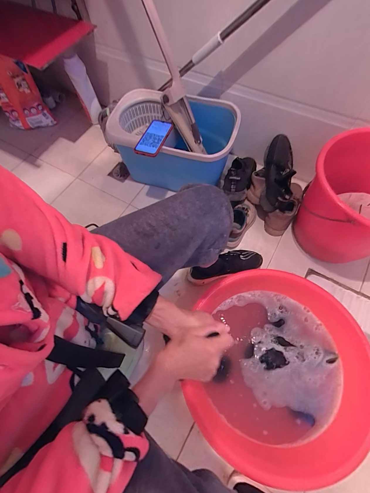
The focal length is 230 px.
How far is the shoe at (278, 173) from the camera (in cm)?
84.4
